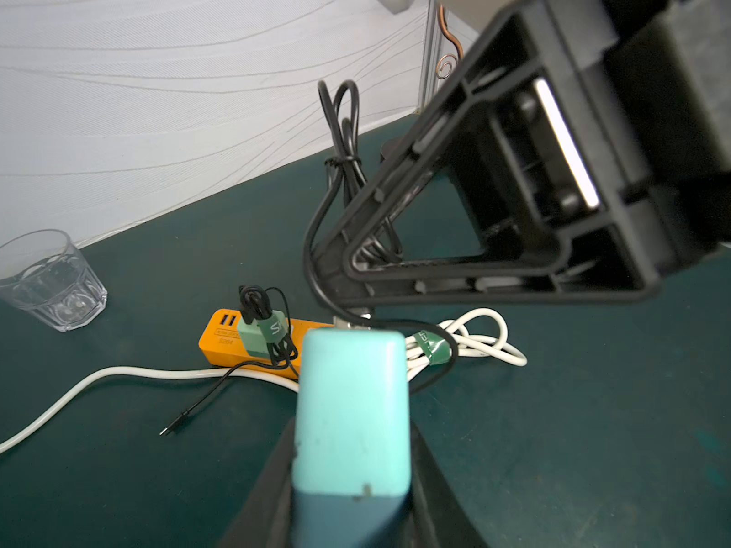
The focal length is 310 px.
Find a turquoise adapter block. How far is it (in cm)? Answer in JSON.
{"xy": [352, 461], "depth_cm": 7.0}
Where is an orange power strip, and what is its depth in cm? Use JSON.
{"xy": [221, 347], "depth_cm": 31.0}
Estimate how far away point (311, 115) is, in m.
0.596
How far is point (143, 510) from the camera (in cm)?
25.5
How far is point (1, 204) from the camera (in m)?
0.362
